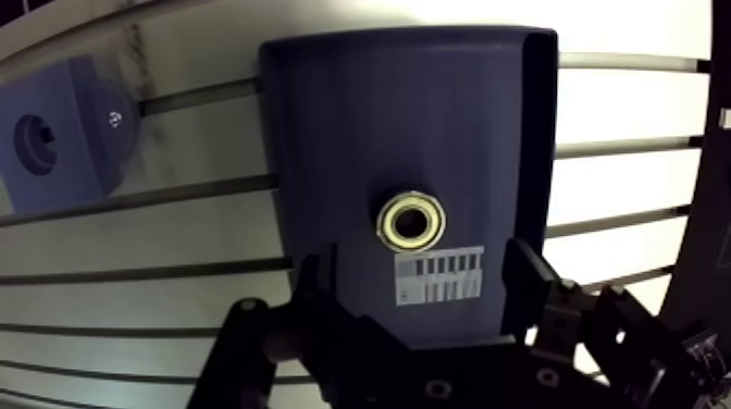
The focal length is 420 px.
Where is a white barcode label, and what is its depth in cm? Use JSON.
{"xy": [440, 274], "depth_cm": 22.9}
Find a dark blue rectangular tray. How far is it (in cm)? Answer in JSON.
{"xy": [370, 119], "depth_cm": 19.2}
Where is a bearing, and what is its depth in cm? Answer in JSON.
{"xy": [411, 221], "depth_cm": 21.0}
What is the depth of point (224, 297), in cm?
24.6
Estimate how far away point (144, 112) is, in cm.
19.8
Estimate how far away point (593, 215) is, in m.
0.221
